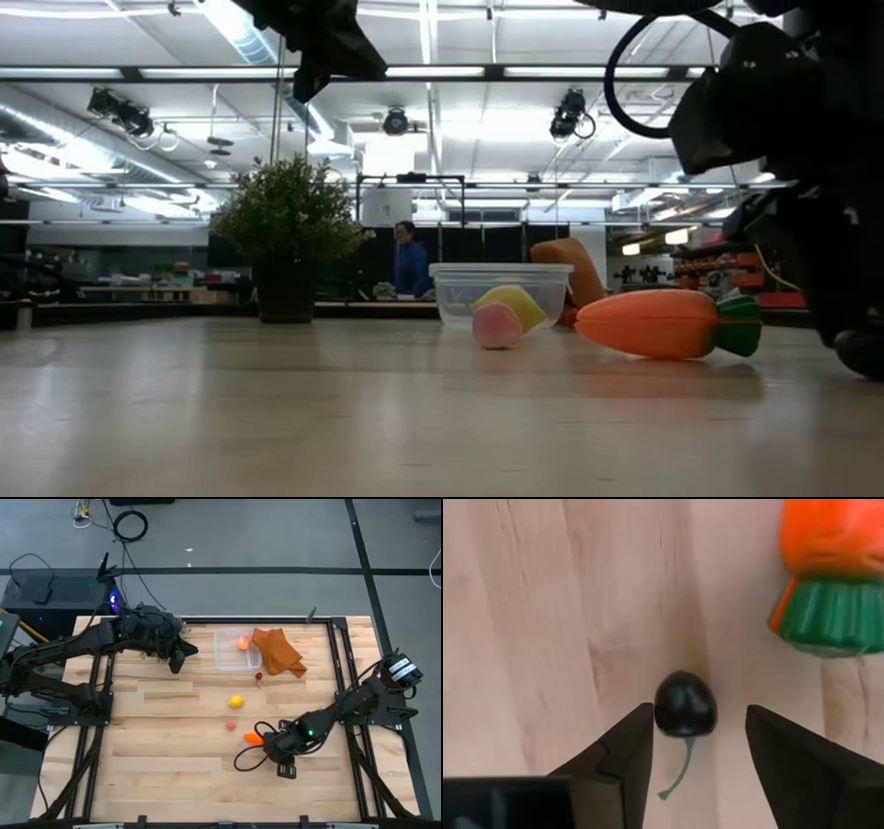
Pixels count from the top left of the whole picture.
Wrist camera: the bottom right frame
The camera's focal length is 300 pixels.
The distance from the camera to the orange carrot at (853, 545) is 0.075 meters.
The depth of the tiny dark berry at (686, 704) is 0.114 meters.
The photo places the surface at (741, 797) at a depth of 0.129 meters.
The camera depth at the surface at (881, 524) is 0.072 meters.
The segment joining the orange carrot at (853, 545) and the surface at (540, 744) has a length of 0.151 meters.
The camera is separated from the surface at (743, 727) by 0.124 meters.
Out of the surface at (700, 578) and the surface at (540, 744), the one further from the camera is the surface at (540, 744).
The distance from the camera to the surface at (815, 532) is 0.080 meters.
